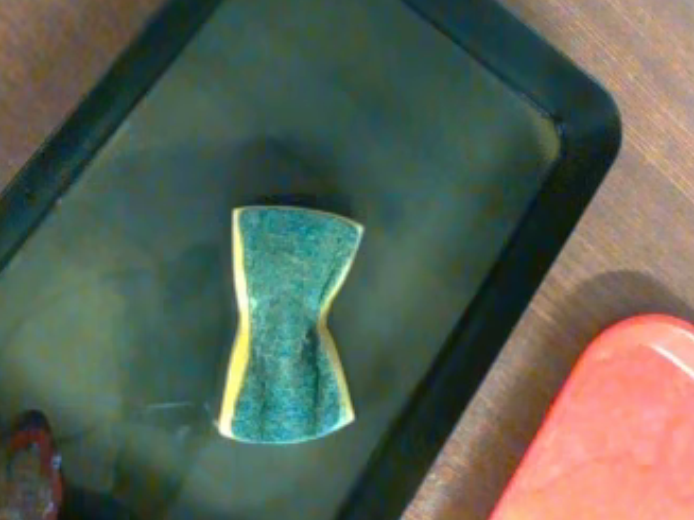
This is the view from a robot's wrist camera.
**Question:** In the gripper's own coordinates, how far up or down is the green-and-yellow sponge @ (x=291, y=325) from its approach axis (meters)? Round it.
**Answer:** down: 0.09 meters

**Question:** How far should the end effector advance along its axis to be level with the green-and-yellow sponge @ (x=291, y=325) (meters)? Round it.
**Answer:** 0.15 meters

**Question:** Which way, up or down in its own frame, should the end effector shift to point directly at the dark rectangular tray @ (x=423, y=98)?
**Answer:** down

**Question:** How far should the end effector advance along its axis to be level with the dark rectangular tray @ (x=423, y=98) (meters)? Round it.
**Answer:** 0.25 meters

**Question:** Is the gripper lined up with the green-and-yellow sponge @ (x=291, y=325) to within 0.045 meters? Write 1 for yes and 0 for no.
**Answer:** 0

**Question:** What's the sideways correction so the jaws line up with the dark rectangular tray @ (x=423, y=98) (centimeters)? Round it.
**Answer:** 1 centimeter right

